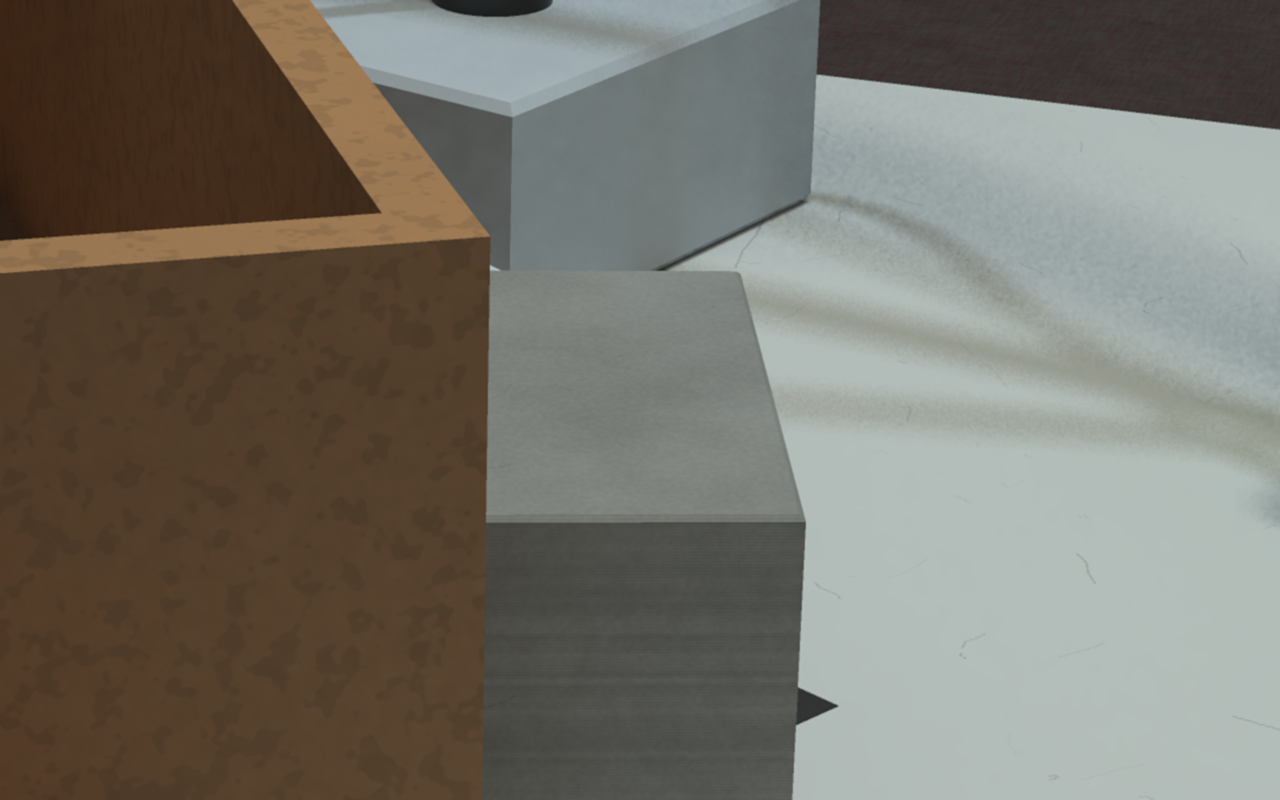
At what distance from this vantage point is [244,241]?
0.473m

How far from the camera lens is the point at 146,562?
18.88 inches

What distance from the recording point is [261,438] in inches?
18.82

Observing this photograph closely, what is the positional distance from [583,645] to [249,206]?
0.268 feet

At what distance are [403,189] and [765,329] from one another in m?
0.296

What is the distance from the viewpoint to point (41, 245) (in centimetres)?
46.9

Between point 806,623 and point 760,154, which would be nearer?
point 806,623

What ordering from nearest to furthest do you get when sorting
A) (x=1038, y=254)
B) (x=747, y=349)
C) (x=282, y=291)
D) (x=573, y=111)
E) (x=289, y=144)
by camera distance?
(x=282, y=291), (x=289, y=144), (x=747, y=349), (x=573, y=111), (x=1038, y=254)

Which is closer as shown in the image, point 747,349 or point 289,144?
point 289,144

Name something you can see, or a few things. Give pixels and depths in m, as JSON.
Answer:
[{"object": "box", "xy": [636, 544], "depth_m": 0.539}]

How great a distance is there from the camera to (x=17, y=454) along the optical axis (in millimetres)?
469

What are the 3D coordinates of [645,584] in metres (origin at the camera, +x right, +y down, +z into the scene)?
(0.001, 0.025, 0.541)

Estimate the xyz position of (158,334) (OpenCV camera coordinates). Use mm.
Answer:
(-58, -8, 469)

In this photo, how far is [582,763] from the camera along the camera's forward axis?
55.1cm

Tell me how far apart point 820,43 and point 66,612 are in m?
3.525

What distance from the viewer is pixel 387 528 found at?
1.599 ft

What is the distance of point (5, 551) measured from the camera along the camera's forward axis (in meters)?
0.474

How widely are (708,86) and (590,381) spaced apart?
0.770 feet
